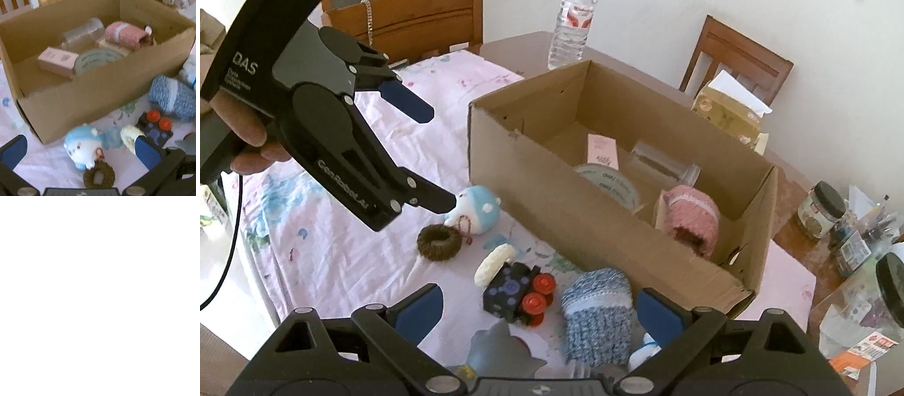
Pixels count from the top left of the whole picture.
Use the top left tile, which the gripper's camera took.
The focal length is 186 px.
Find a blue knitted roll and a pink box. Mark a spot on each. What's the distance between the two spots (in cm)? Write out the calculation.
Blue knitted roll: pixel (174, 100), depth ~ 23.9 cm
Pink box: pixel (57, 59), depth ~ 32.9 cm
Difference across the image ~ 18.8 cm
Depth difference = 32.9 - 23.9 = 9.0 cm
Straight-line distance = sqrt(difference across the image**2 + depth difference**2) = sqrt(18.8**2 + 9.0**2) = 20.8 cm
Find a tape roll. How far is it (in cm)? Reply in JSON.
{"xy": [95, 59], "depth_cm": 32.4}
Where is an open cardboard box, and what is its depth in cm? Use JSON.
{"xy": [95, 86], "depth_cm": 20.8}
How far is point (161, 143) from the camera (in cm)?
21.0
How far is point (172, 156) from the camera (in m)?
0.086
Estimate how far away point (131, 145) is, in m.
0.226
